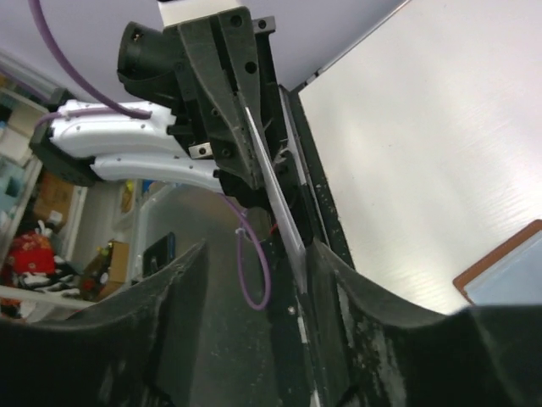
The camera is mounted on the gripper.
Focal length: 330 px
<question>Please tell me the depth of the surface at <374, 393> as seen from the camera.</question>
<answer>Close to 63 mm.</answer>
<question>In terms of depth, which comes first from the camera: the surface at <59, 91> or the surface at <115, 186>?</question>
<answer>The surface at <59, 91> is closer.</answer>
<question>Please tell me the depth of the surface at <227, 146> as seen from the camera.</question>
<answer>Estimated at 237 mm.</answer>
